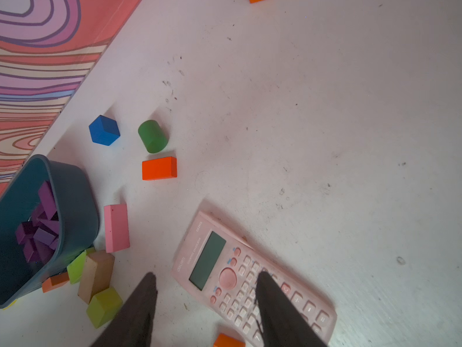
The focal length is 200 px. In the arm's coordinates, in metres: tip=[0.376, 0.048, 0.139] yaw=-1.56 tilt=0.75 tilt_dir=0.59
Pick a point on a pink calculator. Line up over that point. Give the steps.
Pink calculator: pixel (218, 266)
Going straight down, the gripper lands at: (261, 239)
Error right in the image ≈ -0.045 m
Error up in the image ≈ -0.028 m
Image right, in the arm's axes = (cos(yaw), sin(yaw)) = (cos(-1.56), sin(-1.56)) = (0.011, -1.000)
Image up, in the arm's axes = (-sin(yaw), cos(yaw)) = (1.000, 0.011)
Move = error right × image right + error up × image up = -0.045 × (0.011, -1.000) + (-0.028) × (1.000, 0.011) = (-0.028, 0.045) m
Target = tip + move = (0.376, 0.048) + (-0.028, 0.045) = (0.348, 0.093) m
Length of the move = √((-0.028)² + 0.045²) = 0.053 m
Lined up before moving (within 0.02 m)? 0.053 ≥ 0.02, so no
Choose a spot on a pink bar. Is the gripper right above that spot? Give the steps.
Pink bar: pixel (116, 231)
Going straight down, the gripper lands at: (261, 239)
Error right in the image ≈ -0.199 m
Error up in the image ≈ -0.002 m
Image right, in the arm's axes = (cos(yaw), sin(yaw)) = (cos(-1.56), sin(-1.56)) = (0.011, -1.000)
Image up, in the arm's axes = (-sin(yaw), cos(yaw)) = (1.000, 0.011)
Move = error right × image right + error up × image up = -0.199 × (0.011, -1.000) + (-0.002) × (1.000, 0.011) = (-0.004, 0.199) m
Target = tip + move = (0.376, 0.048) + (-0.004, 0.199) = (0.372, 0.247) m
Length of the move = √((-0.004)² + 0.199²) = 0.199 m
Lined up (within 0.02 m)? 0.199 ≥ 0.02, so no
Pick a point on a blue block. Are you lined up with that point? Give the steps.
Blue block: pixel (105, 132)
Going straight down, the gripper lands at: (261, 239)
Error right in the image ≈ -0.225 m
Error up in the image ≈ 0.133 m
Image right, in the arm's axes = (cos(yaw), sin(yaw)) = (cos(-1.56), sin(-1.56)) = (0.011, -1.000)
Image up, in the arm's axes = (-sin(yaw), cos(yaw)) = (1.000, 0.011)
Move = error right × image right + error up × image up = -0.225 × (0.011, -1.000) + 0.133 × (1.000, 0.011) = (0.131, 0.226) m
Target = tip + move = (0.376, 0.048) + (0.131, 0.226) = (0.507, 0.274) m
Length of the move = √(0.131² + 0.226²) = 0.261 m
Lined up (within 0.02 m)? 0.261 ≥ 0.02, so no
